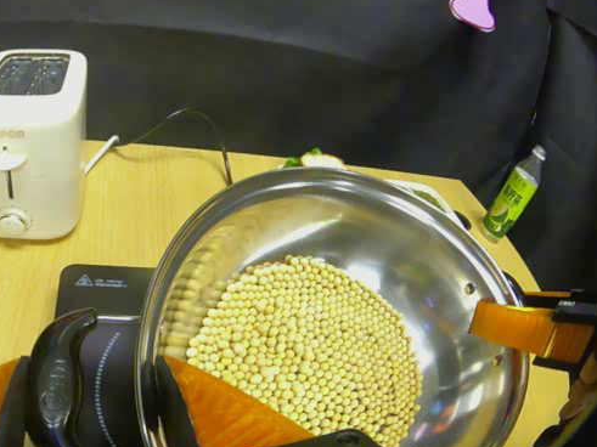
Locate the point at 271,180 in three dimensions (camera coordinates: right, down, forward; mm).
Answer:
(-16, -29, 236)

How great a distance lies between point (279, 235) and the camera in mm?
260

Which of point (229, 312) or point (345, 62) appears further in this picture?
point (345, 62)

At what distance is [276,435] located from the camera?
99 millimetres

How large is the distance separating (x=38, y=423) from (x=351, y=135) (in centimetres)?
73.4

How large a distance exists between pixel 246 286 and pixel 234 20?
0.483 meters

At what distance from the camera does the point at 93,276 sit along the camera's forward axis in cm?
26.3

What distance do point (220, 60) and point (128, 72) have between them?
14.6 cm

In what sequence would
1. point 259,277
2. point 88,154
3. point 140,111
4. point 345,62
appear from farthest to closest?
point 345,62, point 140,111, point 88,154, point 259,277

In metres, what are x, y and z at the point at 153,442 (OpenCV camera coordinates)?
(-0.037, 0.084, 0.106)

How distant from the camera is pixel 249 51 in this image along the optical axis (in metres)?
0.560

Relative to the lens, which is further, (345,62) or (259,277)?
(345,62)

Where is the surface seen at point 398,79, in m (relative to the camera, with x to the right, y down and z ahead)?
(0.225, -0.297, 0.712)

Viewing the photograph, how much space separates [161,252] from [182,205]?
9.2 centimetres

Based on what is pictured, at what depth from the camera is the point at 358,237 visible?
11.33 inches

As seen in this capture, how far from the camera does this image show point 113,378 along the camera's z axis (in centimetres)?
18.3

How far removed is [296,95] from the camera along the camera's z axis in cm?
64.4

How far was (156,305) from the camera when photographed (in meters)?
0.147

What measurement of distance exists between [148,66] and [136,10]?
10.0 centimetres

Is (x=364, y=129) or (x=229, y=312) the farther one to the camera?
(x=364, y=129)

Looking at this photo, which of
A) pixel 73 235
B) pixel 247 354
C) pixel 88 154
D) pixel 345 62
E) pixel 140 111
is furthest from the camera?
pixel 345 62

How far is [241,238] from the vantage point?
236 millimetres

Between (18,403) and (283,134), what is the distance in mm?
646
